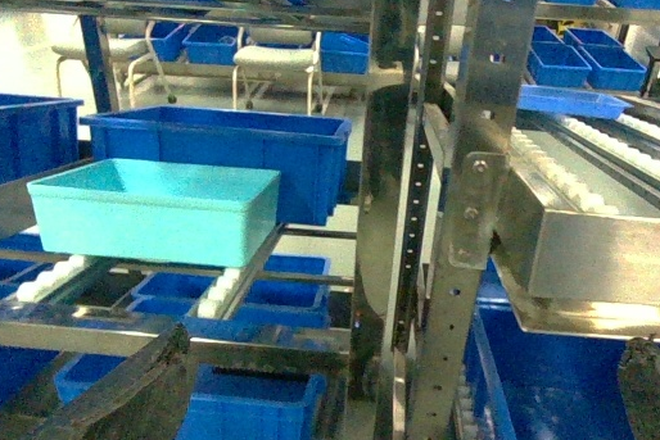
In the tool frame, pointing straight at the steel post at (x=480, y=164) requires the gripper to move down.
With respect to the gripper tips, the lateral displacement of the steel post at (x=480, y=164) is 0.10m to the right.
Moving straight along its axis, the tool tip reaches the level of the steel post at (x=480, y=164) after 0.38m.
